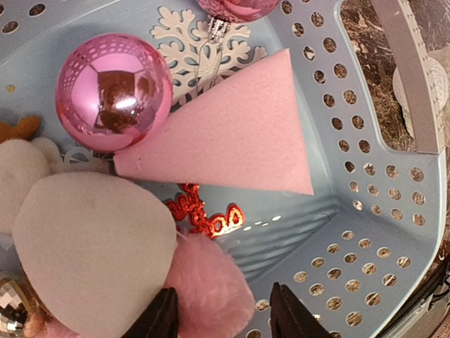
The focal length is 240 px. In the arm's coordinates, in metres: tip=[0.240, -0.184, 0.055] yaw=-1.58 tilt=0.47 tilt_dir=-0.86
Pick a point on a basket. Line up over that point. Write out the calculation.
Basket: at (354, 246)
Spot straight below the gripper: (197, 257)
Error right in the picture ≈ 0.087 m
Error up in the picture ≈ 0.002 m
Picture right, in the arm's axes = (cos(yaw), sin(yaw)) = (cos(-1.58), sin(-1.58)) = (-0.009, -1.000)
Picture up, in the arm's axes = (-sin(yaw), cos(yaw)) = (1.000, -0.009)
Move = error right × picture right + error up × picture up = 0.087 × (-0.009, -1.000) + 0.002 × (1.000, -0.009) = (0.001, -0.087) m
Target = tip + move = (0.240, -0.184) + (0.001, -0.087) = (0.241, -0.271) m
Distance to move = √(0.001² + (-0.087)²) = 0.087 m
Lined up to begin with (within 0.02 m)? 0.087 ≥ 0.02, so no
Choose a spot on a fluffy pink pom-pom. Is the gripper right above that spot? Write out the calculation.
Fluffy pink pom-pom: at (216, 301)
Spot straight below the gripper: (197, 257)
Error right in the picture ≈ -0.007 m (as if seen from straight overhead; perspective puts the point's pixel right of the landing spot)
Error up in the picture ≈ 0.006 m (as if seen from straight overhead; perspective puts the point's pixel below the landing spot)
Picture right, in the arm's axes = (cos(yaw), sin(yaw)) = (cos(-1.58), sin(-1.58)) = (-0.009, -1.000)
Picture up, in the arm's axes = (-sin(yaw), cos(yaw)) = (1.000, -0.009)
Move = error right × picture right + error up × picture up = -0.007 × (-0.009, -1.000) + 0.006 × (1.000, -0.009) = (0.006, 0.007) m
Target = tip + move = (0.240, -0.184) + (0.006, 0.007) = (0.246, -0.177) m
Distance to move = √(0.006² + 0.007²) = 0.009 m
Lined up (within 0.02 m)? 0.009 < 0.02, so yes
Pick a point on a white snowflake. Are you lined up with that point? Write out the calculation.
White snowflake: at (180, 53)
Spot straight below the gripper: (197, 257)
Error right in the picture ≈ -0.008 m
Error up in the picture ≈ 0.111 m
Picture right, in the arm's axes = (cos(yaw), sin(yaw)) = (cos(-1.58), sin(-1.58)) = (-0.009, -1.000)
Picture up, in the arm's axes = (-sin(yaw), cos(yaw)) = (1.000, -0.009)
Move = error right × picture right + error up × picture up = -0.008 × (-0.009, -1.000) + 0.111 × (1.000, -0.009) = (0.111, 0.007) m
Target = tip + move = (0.240, -0.184) + (0.111, 0.007) = (0.351, -0.177) m
Distance to move = √(0.111² + 0.007²) = 0.111 m
Lined up (within 0.02 m)? 0.111 ≥ 0.02, so no
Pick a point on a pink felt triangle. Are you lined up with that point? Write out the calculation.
Pink felt triangle: at (236, 136)
Spot straight below the gripper: (197, 257)
Error right in the picture ≈ 0.018 m
Error up in the picture ≈ 0.066 m
Picture right, in the arm's axes = (cos(yaw), sin(yaw)) = (cos(-1.58), sin(-1.58)) = (-0.009, -1.000)
Picture up, in the arm's axes = (-sin(yaw), cos(yaw)) = (1.000, -0.009)
Move = error right × picture right + error up × picture up = 0.018 × (-0.009, -1.000) + 0.066 × (1.000, -0.009) = (0.066, -0.019) m
Target = tip + move = (0.240, -0.184) + (0.066, -0.019) = (0.306, -0.203) m
Distance to move = √(0.066² + (-0.019)²) = 0.069 m
Lined up (within 0.02 m)? 0.069 ≥ 0.02, so no
